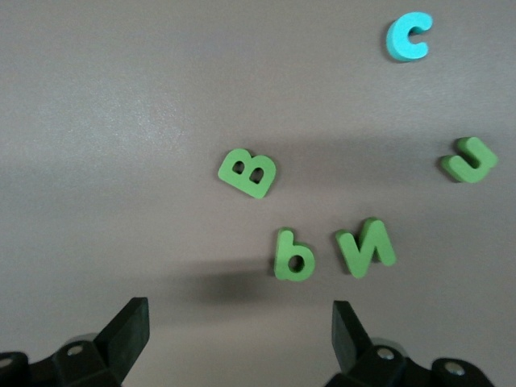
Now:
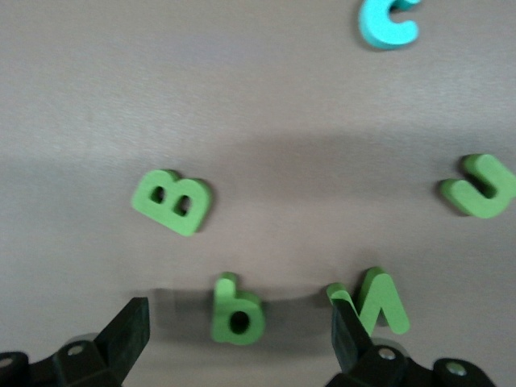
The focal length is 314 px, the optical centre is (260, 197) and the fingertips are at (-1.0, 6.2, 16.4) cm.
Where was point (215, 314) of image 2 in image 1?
[278, 258]
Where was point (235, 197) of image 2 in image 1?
[293, 169]
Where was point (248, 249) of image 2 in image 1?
[302, 208]
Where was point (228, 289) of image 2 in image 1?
[288, 238]
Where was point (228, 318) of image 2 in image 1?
[288, 260]
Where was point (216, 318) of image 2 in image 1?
[279, 261]
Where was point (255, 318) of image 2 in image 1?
[308, 260]
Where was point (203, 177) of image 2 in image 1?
[270, 155]
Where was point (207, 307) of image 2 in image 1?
[272, 252]
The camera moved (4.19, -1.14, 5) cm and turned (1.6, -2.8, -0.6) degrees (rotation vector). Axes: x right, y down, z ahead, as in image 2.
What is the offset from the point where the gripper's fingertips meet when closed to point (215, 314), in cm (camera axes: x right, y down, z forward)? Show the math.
Match in image 1: (278, 258)
Lens distortion: small
Without the rotation = (278, 258) rotated by (-1.6, 2.8, 0.6) degrees = (293, 268)
Disparity in x = 293 − 215 = 78 px
Pixels from centre = 293 − 260 = 33 px
Depth = (focal length × move right − pixels from centre × move ahead) ÷ disparity = (314 × 4.19 − 33 × 5) ÷ 78 = (1315.66 − 165) ÷ 78 = 1150.66 ÷ 78 = 14.8 cm
Right of the camera = (x − centre x) × depth ÷ focal length = (215 − 260) × 14.8 ÷ 314 = -2.1 cm
Down from the camera = (y − centre y) × depth ÷ focal length = (314 − 197) × 14.8 ÷ 314 = 5.5 cm
From the fingertips = (right, down, depth) − fingertips = (-2.1, 5.5, 14.8) − (-1.0, 6.2, 16.4) = (-1.1, -0.7, -1.6) cm
Between the fingers? yes
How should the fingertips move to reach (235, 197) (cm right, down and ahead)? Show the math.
Match in image 1: (293, 169)
Lens distortion: small
Without the rotation = (293, 169) rotated by (-1.6, 2.8, 0.6) degrees = (309, 178)
Disparity in x = 309 − 235 = 74 px
Pixels from centre = 309 − 260 = 49 px
Depth = (focal length × move right − pixels from centre × move ahead) ÷ disparity = (314 × 4.19 − 49 × 5) ÷ 74 = (1315.66 − 245) ÷ 74 = 1070.66 ÷ 74 = 14.5 cm
Right of the camera = (x − centre x) × depth ÷ focal length = (235 − 260) × 14.5 ÷ 314 = -1.2 cm
Down from the camera = (y − centre y) × depth ÷ focal length = (197 − 197) × 14.5 ÷ 314 = 0.0 cm
From the fingertips = (right, down, depth) − fingertips = (-1.2, 0.0, 14.5) − (-1.0, 6.2, 16.4) = (-0.2, -6.2, -1.9) cm
Between the fingers? no
